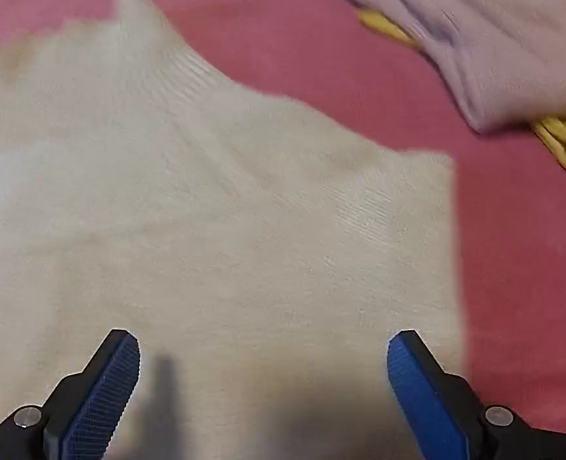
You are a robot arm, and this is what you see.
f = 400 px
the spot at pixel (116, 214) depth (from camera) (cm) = 18.5
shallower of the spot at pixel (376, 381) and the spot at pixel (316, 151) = spot at pixel (376, 381)
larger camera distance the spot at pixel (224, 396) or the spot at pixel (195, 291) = spot at pixel (195, 291)
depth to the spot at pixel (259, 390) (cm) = 13.5
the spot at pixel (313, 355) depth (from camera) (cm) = 14.3
